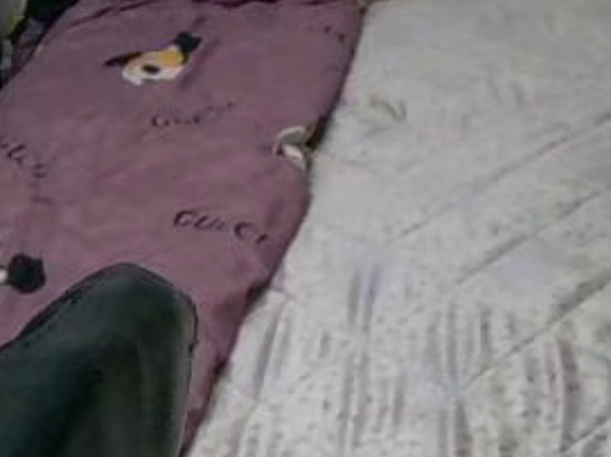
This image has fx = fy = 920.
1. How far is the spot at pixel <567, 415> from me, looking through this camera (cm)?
59 cm
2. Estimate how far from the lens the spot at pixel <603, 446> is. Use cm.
56 cm
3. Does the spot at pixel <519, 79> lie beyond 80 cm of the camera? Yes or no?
yes
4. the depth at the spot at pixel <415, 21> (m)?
1.25 m
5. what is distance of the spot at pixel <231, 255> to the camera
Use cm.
79 cm
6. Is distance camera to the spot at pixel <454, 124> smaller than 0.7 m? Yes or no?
no
